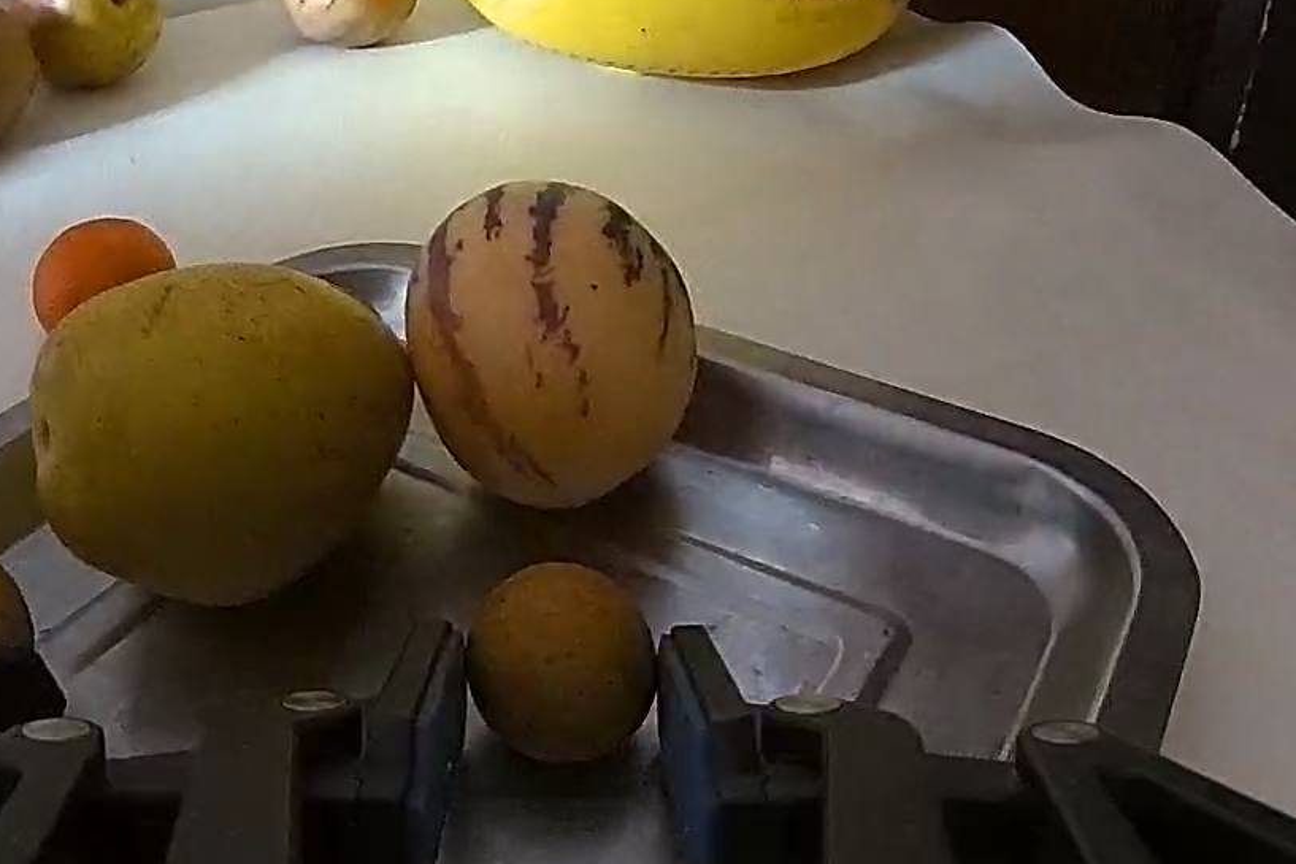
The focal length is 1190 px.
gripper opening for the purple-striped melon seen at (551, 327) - 5 centimetres
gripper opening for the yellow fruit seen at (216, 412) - 6 centimetres
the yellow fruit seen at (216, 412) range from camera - 17 centimetres
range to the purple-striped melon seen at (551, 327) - 19 centimetres
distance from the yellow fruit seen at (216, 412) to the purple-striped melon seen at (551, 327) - 5 centimetres
